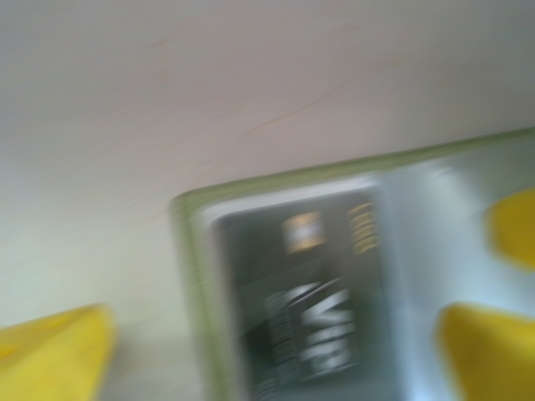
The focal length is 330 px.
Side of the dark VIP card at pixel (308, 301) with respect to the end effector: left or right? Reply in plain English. Right, judging by the image.
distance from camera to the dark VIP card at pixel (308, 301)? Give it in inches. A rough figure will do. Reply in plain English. Around 4 inches.
